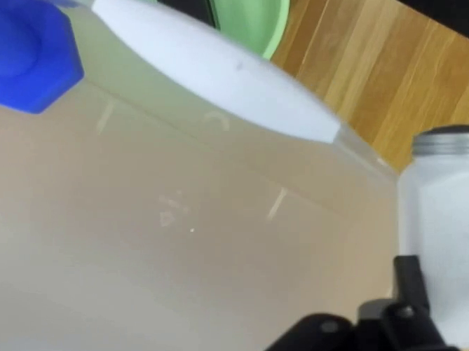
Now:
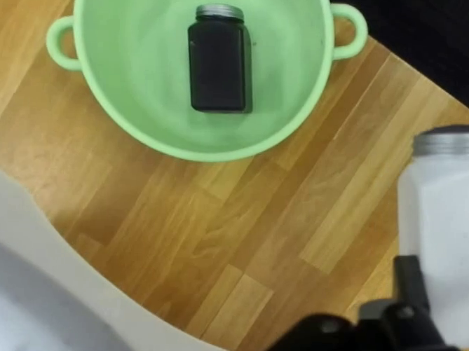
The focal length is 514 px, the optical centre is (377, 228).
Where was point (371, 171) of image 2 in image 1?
[341, 85]
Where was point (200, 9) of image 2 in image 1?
out of view
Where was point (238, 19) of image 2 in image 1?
out of view
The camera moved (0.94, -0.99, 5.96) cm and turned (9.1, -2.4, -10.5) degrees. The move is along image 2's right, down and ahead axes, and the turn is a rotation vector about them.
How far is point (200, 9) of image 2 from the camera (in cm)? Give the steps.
In image 1: out of view, so can't triangulate
Estimated depth ≈ 33.4 cm
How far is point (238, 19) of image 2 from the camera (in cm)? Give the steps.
In image 1: out of view, so can't triangulate
Estimated depth ≈ 33.9 cm
